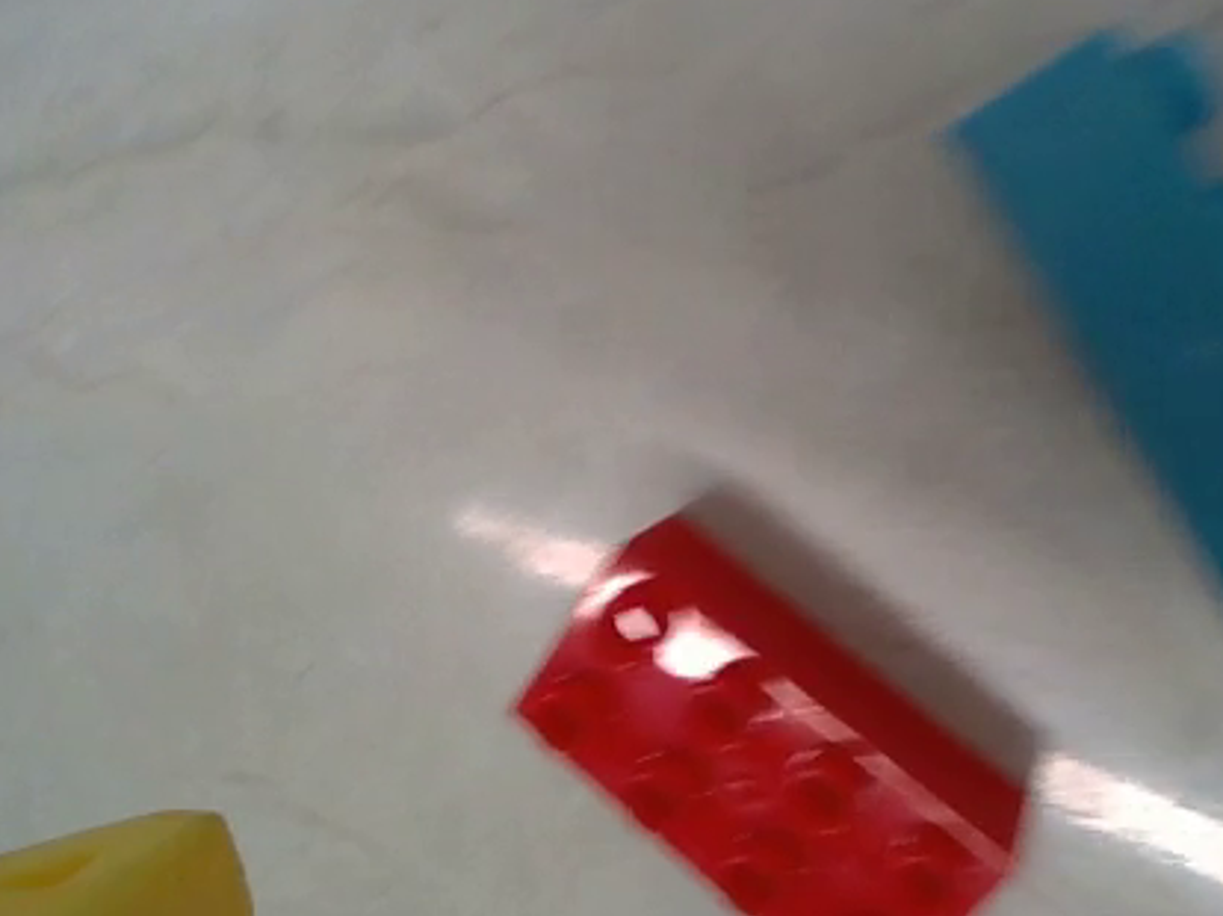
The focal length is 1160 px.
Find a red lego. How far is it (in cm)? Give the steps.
Location: (745, 737)
Edges: (685, 859), (856, 660)
Size in the image = sqrt((856 - 685)^2 + (859 - 660)^2) = 262 px
Real size: about 3.4 cm
Depth = focal length * real size / size in the image = 1160 * 3.4 / 262 = 15.1 cm
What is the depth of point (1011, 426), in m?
0.150
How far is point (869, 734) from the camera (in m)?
0.144
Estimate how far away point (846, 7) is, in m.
0.147
